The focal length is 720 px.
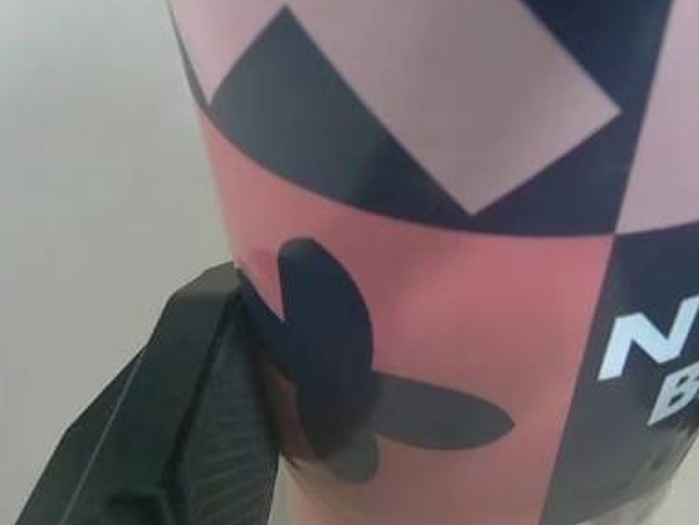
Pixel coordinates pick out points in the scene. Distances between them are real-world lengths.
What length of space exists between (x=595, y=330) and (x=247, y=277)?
1.23 inches

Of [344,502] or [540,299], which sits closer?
[540,299]

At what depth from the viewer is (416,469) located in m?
0.07

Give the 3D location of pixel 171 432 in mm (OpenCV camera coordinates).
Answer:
(-15, 14, 62)

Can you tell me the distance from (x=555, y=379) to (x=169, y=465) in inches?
1.27

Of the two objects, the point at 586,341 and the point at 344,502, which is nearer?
the point at 586,341

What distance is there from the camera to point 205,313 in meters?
0.07

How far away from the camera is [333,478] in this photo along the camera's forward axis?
0.249ft

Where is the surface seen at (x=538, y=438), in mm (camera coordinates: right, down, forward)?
(17, 15, 62)

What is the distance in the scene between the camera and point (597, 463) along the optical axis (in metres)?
0.07

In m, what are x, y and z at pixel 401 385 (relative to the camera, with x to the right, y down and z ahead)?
(0.004, 0.010, 0.061)

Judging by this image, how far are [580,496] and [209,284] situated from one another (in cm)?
4.4

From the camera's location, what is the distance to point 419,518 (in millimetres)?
73

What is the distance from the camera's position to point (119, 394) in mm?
68

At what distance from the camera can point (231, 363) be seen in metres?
0.07

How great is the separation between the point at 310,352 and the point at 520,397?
0.02 meters

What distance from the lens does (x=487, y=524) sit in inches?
2.79

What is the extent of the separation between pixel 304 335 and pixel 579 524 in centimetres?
3.5

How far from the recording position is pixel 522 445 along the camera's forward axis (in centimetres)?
6.2

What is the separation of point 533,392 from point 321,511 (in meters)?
0.04
